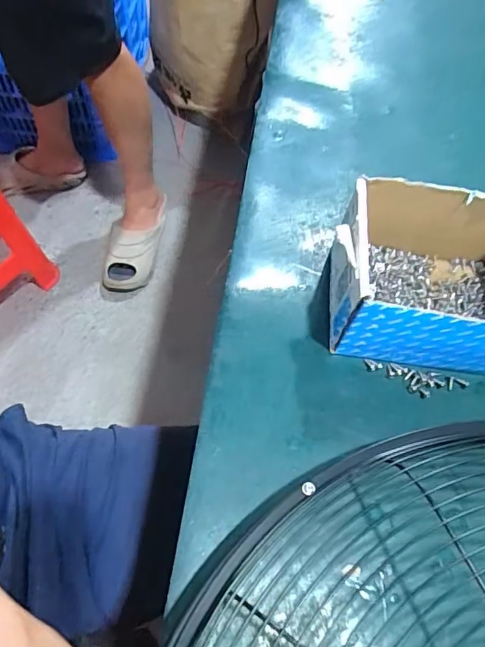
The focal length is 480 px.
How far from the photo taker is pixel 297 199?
42.5 centimetres

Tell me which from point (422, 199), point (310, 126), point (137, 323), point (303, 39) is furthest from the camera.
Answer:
point (137, 323)

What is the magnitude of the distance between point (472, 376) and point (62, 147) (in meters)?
1.315

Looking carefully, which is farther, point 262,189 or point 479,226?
point 262,189

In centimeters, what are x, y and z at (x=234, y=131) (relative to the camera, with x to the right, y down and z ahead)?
(-2.3, -50.2, 132.8)

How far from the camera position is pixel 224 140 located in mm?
1350

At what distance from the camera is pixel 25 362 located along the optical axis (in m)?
1.115

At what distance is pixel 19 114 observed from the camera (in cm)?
128.4

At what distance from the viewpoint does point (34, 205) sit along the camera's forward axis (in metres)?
1.343

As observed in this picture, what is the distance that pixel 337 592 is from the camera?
273mm

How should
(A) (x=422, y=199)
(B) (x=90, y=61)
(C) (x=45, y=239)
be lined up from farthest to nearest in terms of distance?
(C) (x=45, y=239) → (B) (x=90, y=61) → (A) (x=422, y=199)

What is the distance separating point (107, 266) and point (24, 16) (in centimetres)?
50.7

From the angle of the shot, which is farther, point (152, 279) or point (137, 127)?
point (152, 279)

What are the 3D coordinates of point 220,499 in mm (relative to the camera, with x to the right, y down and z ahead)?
(-14, 112, 295)

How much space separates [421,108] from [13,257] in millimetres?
877

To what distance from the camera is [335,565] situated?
27.9 cm

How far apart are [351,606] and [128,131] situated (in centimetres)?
100.4

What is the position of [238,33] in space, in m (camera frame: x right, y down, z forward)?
(-0.010, -0.639, 1.130)

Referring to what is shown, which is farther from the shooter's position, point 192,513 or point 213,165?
point 213,165

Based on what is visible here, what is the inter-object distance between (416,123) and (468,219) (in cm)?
18.2

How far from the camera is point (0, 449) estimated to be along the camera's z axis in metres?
0.439

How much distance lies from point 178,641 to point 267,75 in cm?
49.0

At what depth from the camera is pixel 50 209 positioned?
4.418ft
